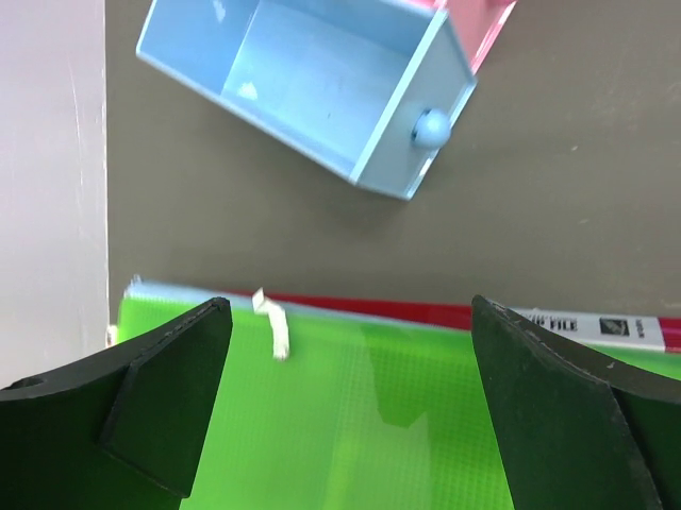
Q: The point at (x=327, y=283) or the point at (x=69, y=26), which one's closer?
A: The point at (x=327, y=283)
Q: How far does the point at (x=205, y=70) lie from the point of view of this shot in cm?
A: Roughly 27.8 cm
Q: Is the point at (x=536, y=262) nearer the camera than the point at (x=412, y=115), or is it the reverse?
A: The point at (x=412, y=115)
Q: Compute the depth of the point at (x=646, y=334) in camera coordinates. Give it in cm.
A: Roughly 18.3 cm
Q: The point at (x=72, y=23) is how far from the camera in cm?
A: Roughly 33.7 cm
